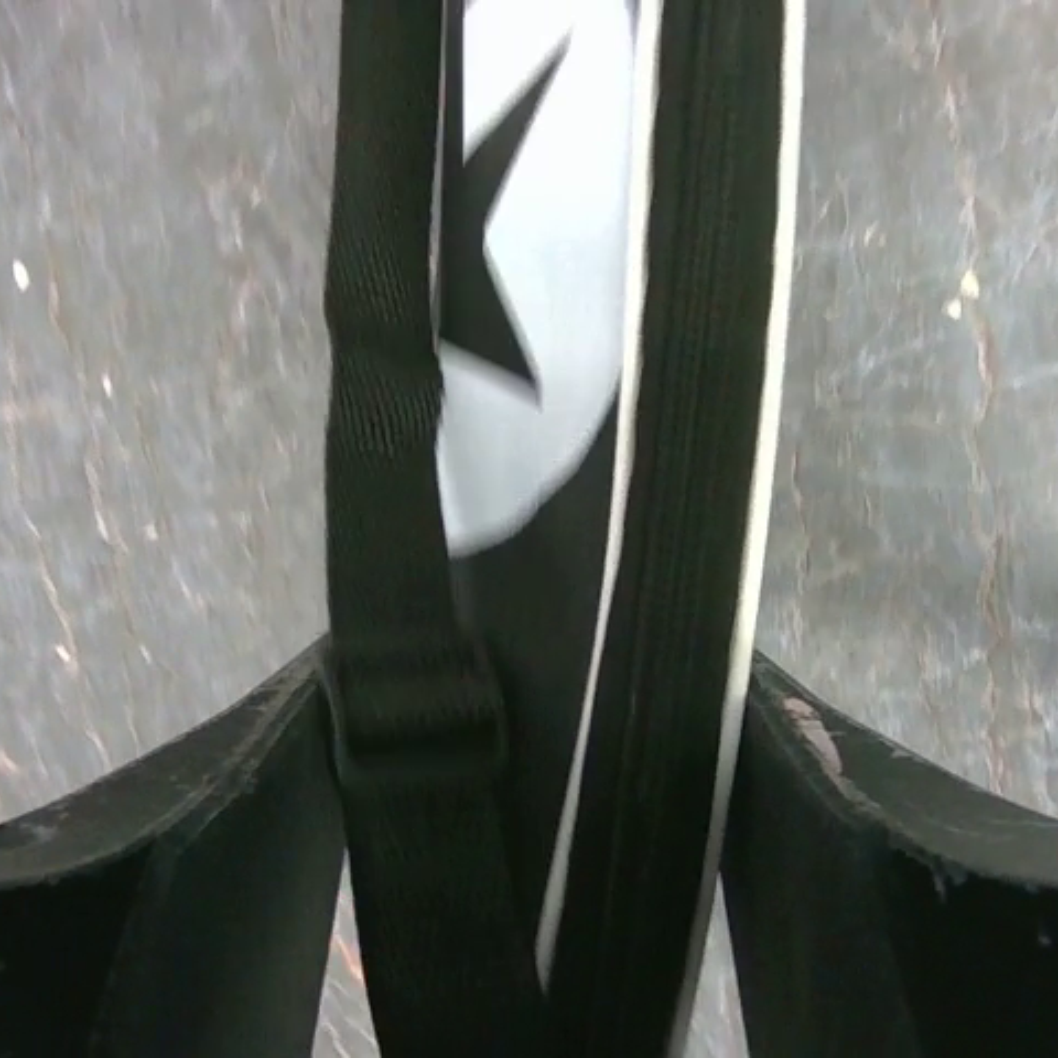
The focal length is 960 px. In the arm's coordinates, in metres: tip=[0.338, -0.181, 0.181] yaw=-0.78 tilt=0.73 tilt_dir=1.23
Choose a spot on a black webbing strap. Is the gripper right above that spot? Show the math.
Black webbing strap: pixel (419, 717)
Where the gripper would land: (529, 651)
Error right in the image ~ -0.007 m
Error up in the image ~ -0.003 m
Image right, in the arm's axes = (cos(yaw), sin(yaw)) = (cos(-0.78), sin(-0.78)) = (0.711, -0.703)
Image up, in the arm's axes = (-sin(yaw), cos(yaw)) = (0.703, 0.711)
Move = error right * image right + error up * image up = -0.007 * (0.711, -0.703) + (-0.003) * (0.703, 0.711) = (-0.007, 0.003) m
Goal = tip + move = (0.338, -0.181) + (-0.007, 0.003) = (0.331, -0.178) m
Distance to move = sqrt((-0.007)**2 + 0.003**2) = 0.008 m
Lined up (within 0.02 m)? 0.008 < 0.02, so yes
